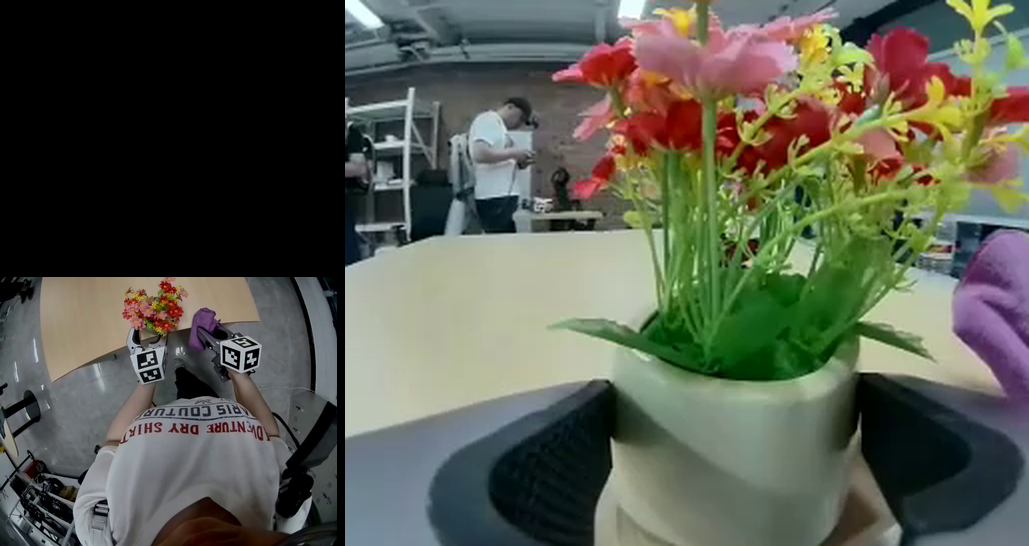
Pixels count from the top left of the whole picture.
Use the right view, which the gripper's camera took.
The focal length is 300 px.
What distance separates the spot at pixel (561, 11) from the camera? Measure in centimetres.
254.2 centimetres.
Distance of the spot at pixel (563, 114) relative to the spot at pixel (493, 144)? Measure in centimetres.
199.9 centimetres.
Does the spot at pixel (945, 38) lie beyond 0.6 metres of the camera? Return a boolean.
True
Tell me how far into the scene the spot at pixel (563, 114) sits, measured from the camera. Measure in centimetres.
338.5 centimetres.
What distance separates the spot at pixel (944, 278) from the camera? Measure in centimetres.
160.4 centimetres.
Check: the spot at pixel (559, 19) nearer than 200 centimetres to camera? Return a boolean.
False
